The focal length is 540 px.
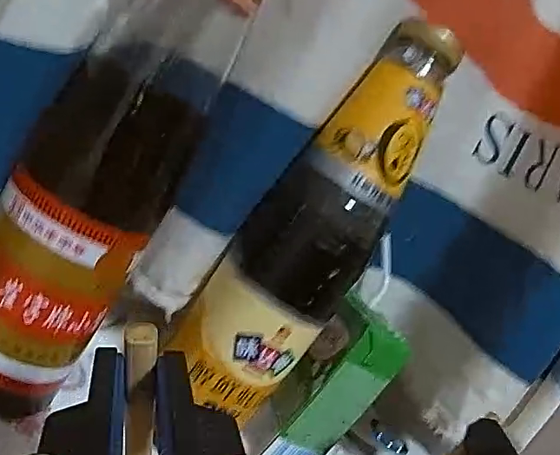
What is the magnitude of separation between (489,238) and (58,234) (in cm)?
26.7

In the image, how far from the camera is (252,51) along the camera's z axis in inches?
9.17

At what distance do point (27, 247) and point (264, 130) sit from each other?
11.4 centimetres

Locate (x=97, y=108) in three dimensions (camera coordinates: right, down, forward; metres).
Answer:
(-0.062, -0.042, 0.174)

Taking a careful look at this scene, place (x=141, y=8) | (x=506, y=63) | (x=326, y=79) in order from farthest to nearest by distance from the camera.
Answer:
1. (x=506, y=63)
2. (x=326, y=79)
3. (x=141, y=8)

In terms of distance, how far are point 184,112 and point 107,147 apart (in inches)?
1.21

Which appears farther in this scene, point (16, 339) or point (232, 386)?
point (232, 386)

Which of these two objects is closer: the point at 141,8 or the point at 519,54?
the point at 141,8

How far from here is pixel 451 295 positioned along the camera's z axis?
34.1cm

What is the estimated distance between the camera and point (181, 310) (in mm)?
264

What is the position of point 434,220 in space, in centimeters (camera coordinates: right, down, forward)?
(10.4, -0.5, 34.6)

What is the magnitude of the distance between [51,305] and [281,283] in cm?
9.9

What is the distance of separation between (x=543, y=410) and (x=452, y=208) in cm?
18.0

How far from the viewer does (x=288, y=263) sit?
23.4 centimetres

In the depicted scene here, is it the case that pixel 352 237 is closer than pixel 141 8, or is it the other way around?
pixel 141 8

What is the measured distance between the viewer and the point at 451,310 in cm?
33.5

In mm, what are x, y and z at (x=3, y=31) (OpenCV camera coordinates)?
(-95, -71, 162)

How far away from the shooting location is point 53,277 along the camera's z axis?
0.587ft

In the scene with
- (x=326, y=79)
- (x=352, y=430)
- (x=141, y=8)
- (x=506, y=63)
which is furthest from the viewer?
(x=352, y=430)

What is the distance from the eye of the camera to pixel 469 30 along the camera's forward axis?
0.270m

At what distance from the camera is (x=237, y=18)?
0.185 m

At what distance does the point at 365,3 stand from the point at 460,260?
189 millimetres

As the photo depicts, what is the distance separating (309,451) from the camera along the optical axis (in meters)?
0.302
